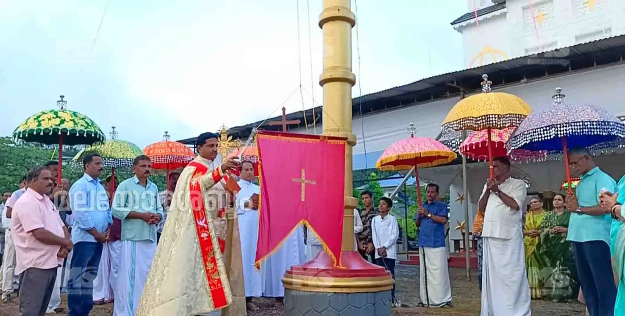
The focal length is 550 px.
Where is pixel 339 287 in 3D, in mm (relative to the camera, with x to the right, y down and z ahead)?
(194, 916, 3857)

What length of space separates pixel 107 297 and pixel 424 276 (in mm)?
4032

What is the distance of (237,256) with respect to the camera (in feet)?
15.7

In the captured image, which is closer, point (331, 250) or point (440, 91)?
point (331, 250)

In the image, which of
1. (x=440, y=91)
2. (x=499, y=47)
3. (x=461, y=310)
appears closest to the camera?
(x=461, y=310)

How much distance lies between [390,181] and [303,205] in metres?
17.2

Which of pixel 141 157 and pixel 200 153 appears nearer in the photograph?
pixel 200 153

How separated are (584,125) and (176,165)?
21.8ft

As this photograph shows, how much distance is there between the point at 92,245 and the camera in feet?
17.7

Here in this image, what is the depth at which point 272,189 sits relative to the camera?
13.0 feet

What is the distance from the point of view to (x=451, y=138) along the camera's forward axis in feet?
31.2

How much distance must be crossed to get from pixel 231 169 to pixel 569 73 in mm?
7190

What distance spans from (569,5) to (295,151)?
13.8 m

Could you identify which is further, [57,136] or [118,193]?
[57,136]

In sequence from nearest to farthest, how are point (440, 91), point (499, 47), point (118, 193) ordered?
point (118, 193)
point (440, 91)
point (499, 47)

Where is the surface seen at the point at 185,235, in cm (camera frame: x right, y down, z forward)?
(-99, 60, 424)

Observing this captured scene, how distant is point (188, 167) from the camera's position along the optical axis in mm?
4465

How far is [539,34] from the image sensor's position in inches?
618

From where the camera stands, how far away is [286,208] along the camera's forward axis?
13.1ft

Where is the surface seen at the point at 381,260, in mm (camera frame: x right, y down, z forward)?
(926, 1379, 7340)

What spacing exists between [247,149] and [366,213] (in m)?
1.84

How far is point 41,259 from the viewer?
4.14 meters

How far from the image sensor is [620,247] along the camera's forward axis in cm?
349
